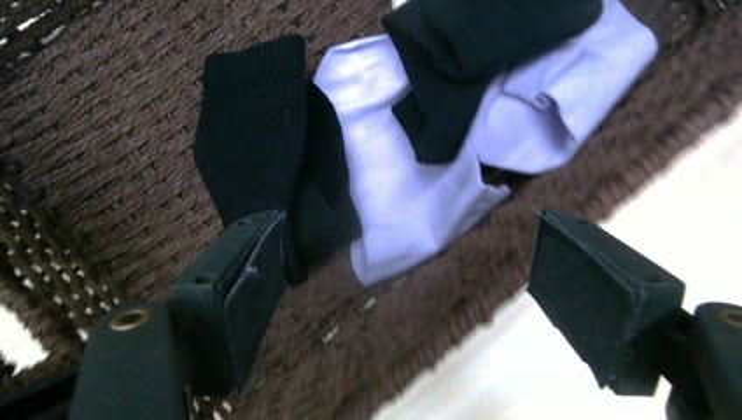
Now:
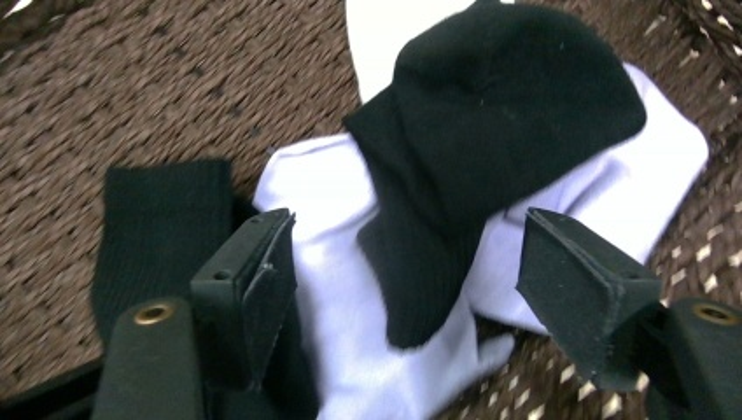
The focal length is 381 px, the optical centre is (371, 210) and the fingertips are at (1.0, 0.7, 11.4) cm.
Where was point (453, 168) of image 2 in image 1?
[466, 36]
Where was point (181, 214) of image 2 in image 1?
[267, 79]
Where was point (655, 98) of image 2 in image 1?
[620, 11]
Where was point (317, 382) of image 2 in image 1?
[361, 219]
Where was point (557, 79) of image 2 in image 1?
out of view
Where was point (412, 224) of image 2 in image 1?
[435, 86]
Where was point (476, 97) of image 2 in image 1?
out of view
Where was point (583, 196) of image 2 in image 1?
[561, 75]
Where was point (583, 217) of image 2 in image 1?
[559, 90]
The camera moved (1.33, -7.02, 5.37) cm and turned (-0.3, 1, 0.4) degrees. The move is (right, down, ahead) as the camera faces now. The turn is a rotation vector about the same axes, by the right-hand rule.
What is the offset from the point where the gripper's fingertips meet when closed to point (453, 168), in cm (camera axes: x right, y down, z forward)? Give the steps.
In image 1: (466, 36)
Lens distortion: small
Without the rotation = (466, 36) rotated by (0.3, -1, -0.4) degrees = (458, 34)
Shift in y = 34 − 168 = -134 px
Pixels from centre = 34 − 210 = -176 px
Depth = (focal length × move down − pixels from centre × move ahead) ÷ shift = (381 × (-7.02) − (-176) × 5.37) ÷ (-134) = (-2674.62 − (-945.12)) ÷ (-134) = -1729.5 ÷ (-134) = 12.9 cm
Right of the camera = (x − centre x) × depth ÷ focal length = (453 − 371) × 12.9 ÷ 381 = 2.8 cm
Down from the camera = (y − centre y) × depth ÷ focal length = (168 − 210) × 12.9 ÷ 381 = -1.4 cm
Offset = (right, down, depth) − fingertips = (2.8, -1.4, 12.9) − (1.0, 0.7, 11.4) = (1.8, -2.1, 1.5) cm
Between the fingers? no
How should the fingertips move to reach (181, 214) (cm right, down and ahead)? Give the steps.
In image 1: (267, 79)
Lens distortion: small
Without the rotation = (267, 79) rotated by (0.3, -1, -0.4) degrees = (259, 77)
Shift in y = 77 − 214 = -137 px
Pixels from centre = 77 − 210 = -133 px
Depth = (focal length × move down − pixels from centre × move ahead) ÷ shift = (381 × (-7.02) − (-133) × 5.37) ÷ (-137) = (-2674.62 − (-714.21)) ÷ (-137) = -1960.41 ÷ (-137) = 14.3 cm
Right of the camera = (x − centre x) × depth ÷ focal length = (181 − 371) × 14.3 ÷ 381 = -7.1 cm
Down from the camera = (y − centre y) × depth ÷ focal length = (214 − 210) × 14.3 ÷ 381 = 0.2 cm
Offset = (right, down, depth) − fingertips = (-7.1, 0.2, 14.3) − (1.0, 0.7, 11.4) = (-8.1, -0.5, 2.9) cm
Between the fingers? no
